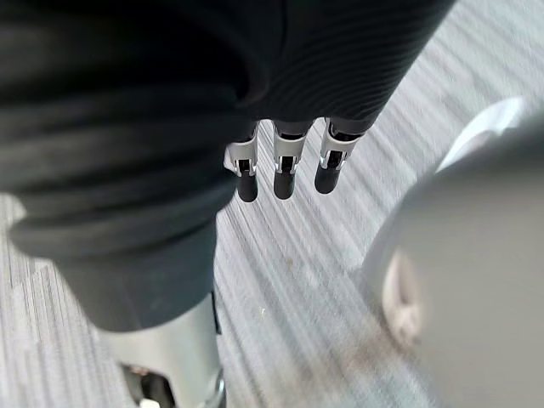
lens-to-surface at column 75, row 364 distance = 0.722 meters
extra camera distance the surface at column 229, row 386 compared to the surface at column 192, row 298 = 0.483 meters
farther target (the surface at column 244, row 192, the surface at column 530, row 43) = the surface at column 530, row 43
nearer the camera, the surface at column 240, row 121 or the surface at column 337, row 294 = the surface at column 240, row 121
